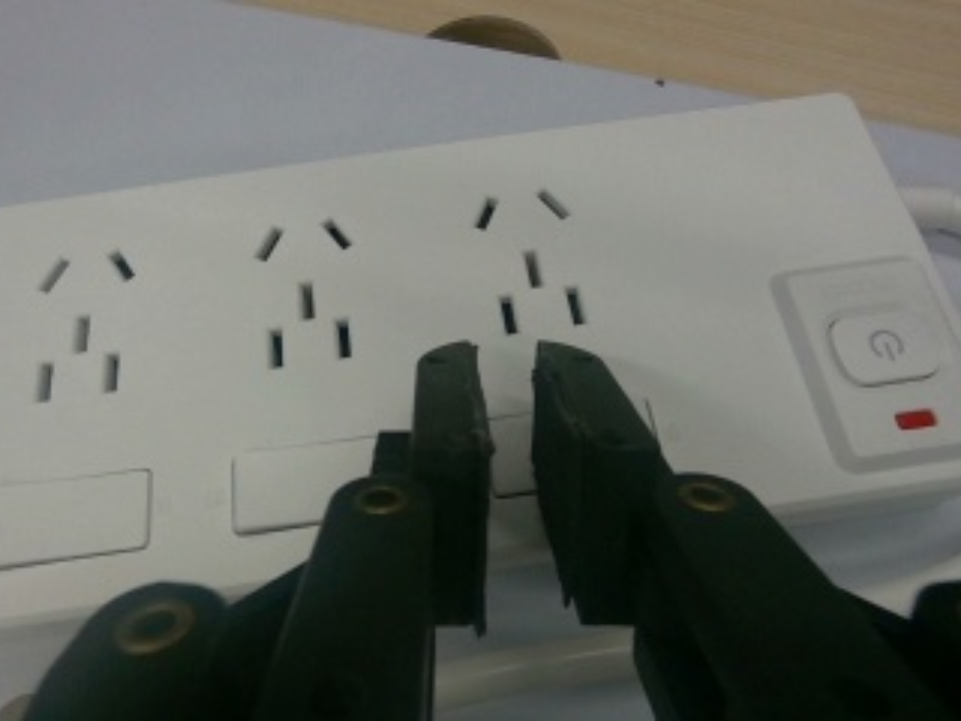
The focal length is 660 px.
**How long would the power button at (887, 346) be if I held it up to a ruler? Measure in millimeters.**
19

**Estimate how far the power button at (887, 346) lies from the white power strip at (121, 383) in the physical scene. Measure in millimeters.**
138

